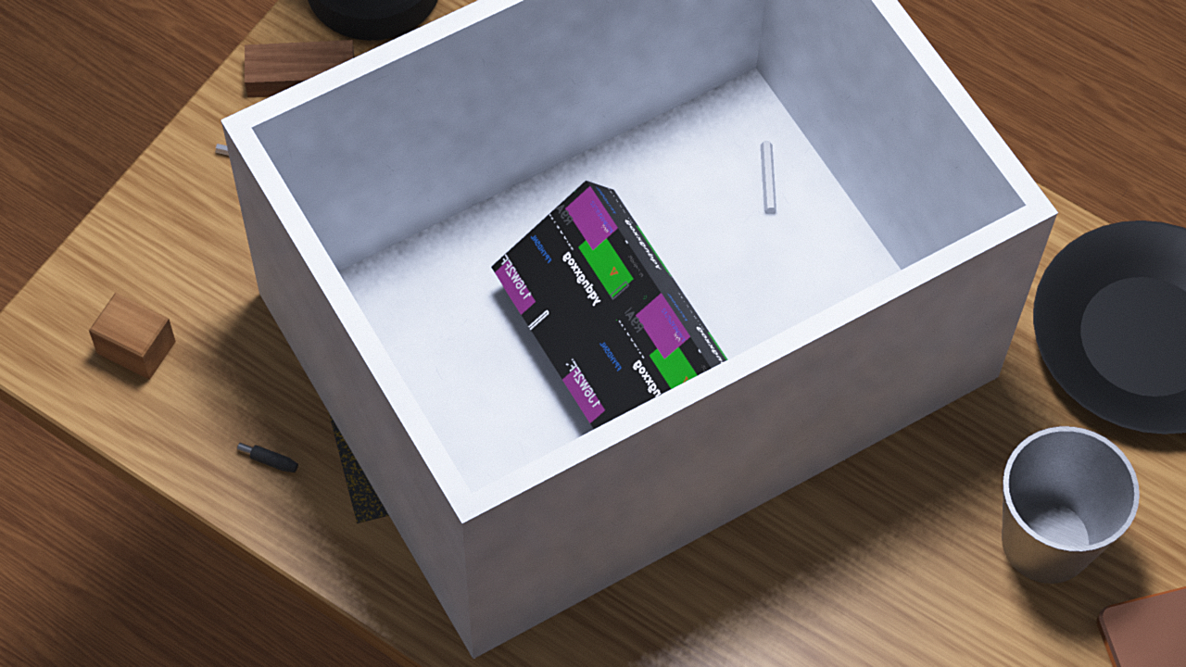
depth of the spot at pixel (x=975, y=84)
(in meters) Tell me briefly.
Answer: The depth is 2.59 m.
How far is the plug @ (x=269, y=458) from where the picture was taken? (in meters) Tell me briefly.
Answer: Estimated at 1.63 m.
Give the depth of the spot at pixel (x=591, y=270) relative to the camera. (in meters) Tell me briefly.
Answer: About 1.63 m.
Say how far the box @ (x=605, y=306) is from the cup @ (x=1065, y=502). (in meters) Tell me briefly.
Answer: That's roughly 0.32 m.
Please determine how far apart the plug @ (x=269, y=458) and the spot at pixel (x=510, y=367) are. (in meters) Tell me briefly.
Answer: 0.17 m or so.
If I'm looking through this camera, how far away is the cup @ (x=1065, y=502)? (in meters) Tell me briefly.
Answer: Around 1.62 m.
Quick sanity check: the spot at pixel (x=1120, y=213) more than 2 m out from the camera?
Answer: Yes
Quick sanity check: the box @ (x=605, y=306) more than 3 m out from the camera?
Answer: No
